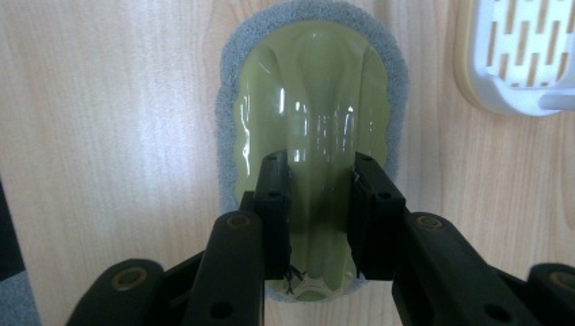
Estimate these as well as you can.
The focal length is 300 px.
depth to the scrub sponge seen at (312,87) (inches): 3
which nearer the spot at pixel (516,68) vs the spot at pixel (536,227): spot at pixel (516,68)
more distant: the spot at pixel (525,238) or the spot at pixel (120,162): spot at pixel (525,238)
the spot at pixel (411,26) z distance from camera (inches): 6
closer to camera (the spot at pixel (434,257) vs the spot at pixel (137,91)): spot at pixel (434,257)
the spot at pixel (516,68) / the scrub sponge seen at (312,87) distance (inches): 6
